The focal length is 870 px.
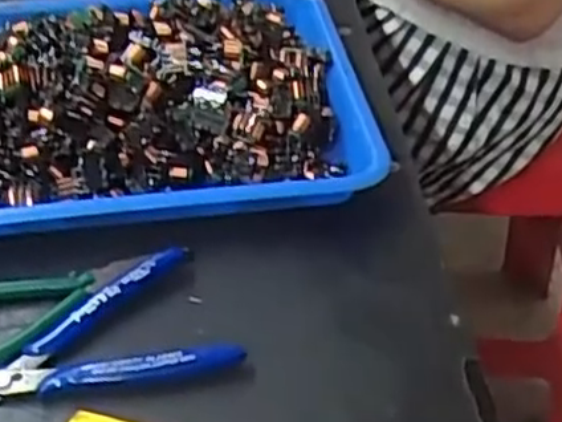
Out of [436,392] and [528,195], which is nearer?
[436,392]

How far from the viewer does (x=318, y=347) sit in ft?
1.36

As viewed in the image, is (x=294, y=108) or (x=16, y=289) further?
(x=294, y=108)

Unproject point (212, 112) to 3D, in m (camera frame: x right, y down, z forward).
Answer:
(-0.038, -0.055, 0.490)

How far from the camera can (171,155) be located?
48.4cm

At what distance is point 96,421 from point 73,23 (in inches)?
9.89

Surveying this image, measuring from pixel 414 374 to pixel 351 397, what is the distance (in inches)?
1.28

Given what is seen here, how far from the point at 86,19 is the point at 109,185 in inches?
4.36

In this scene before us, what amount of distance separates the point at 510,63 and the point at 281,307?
468 millimetres

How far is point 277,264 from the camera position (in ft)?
1.49

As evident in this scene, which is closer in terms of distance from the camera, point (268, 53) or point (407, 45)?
point (268, 53)

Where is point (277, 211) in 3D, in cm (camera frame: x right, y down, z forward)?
(-0.2, 0.0, 49.0)

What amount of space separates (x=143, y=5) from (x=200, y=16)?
0.06 m

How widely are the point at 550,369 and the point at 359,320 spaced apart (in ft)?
2.36

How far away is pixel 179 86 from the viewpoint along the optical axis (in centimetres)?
50.0

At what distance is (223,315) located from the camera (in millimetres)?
426

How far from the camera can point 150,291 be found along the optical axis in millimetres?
428

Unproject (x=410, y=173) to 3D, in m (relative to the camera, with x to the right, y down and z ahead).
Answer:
(0.076, -0.022, 0.514)

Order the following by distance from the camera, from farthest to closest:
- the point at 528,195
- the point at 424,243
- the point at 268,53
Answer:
1. the point at 528,195
2. the point at 268,53
3. the point at 424,243

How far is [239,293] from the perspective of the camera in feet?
1.43

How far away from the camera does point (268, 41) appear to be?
55.6 cm

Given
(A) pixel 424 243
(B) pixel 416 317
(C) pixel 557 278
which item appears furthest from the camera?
(C) pixel 557 278

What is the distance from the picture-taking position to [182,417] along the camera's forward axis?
1.244 feet
